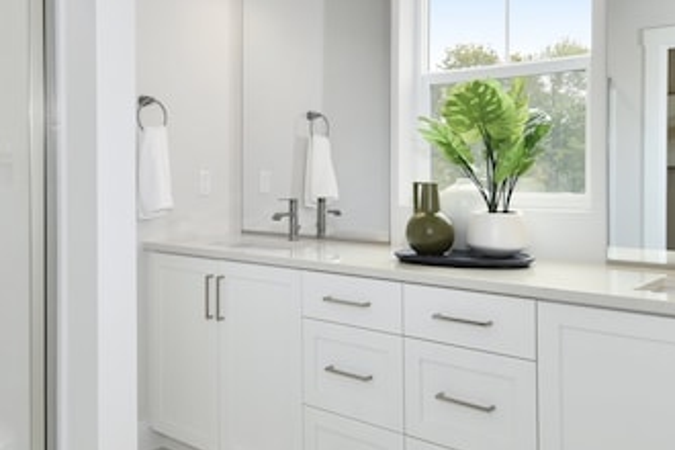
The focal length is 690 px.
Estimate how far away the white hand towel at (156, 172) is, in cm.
292.4
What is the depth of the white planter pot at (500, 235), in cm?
230.5
